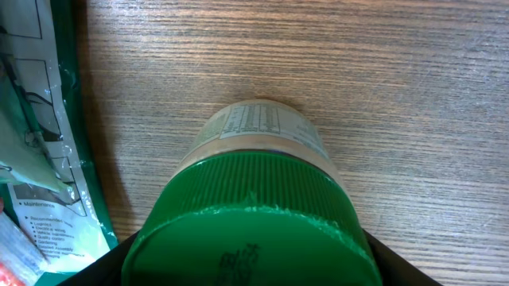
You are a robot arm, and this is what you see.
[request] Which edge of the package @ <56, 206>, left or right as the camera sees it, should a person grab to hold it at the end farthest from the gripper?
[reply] left
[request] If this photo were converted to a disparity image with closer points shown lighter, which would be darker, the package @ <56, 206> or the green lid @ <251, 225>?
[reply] the package
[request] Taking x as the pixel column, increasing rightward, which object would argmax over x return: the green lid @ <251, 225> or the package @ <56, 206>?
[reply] the green lid
